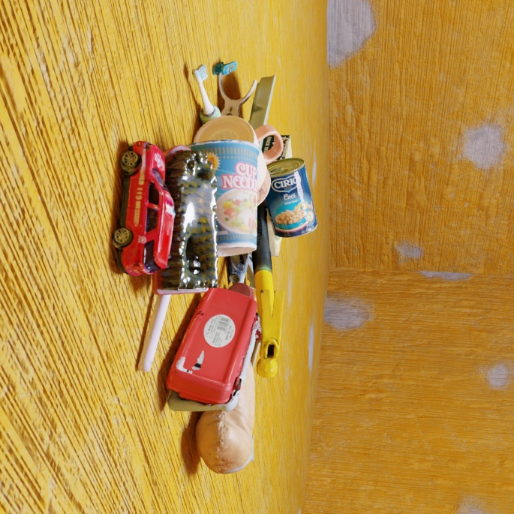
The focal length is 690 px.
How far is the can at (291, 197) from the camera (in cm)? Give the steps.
Opposite edges: (279, 159), (295, 236)
Physical size across the view ≈ 12.6 cm
Apparent size = √((295 - 279)² + (236 - 159)²) = 79 px
Depth = focal length · physical size / apparent size = 690 · 12.6 / 79 = 110.1 cm
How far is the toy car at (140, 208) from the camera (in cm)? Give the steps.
Opposite edges: (150, 142), (138, 275)
Physical size across the view ≈ 12.0 cm
Apparent size = √((150 - 138)² + (275 - 142)²) = 134 px
Depth = focal length · physical size / apparent size = 690 · 12.0 / 134 = 61.8 cm
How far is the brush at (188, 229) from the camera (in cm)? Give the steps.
Opposite edges: (187, 149), (186, 291)
Physical size across the view ≈ 14.0 cm
Apparent size = √((187 - 186)² + (291 - 149)²) = 142 px
Depth = focal length · physical size / apparent size = 690 · 14.0 / 142 = 68.0 cm
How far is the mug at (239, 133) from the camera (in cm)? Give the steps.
Opposite edges: (199, 128), (267, 194)
Physical size across the view ≈ 12.1 cm
Apparent size = √((267 - 199)² + (194 - 128)²) = 95 px
Depth = focal length · physical size / apparent size = 690 · 12.1 / 95 = 87.9 cm
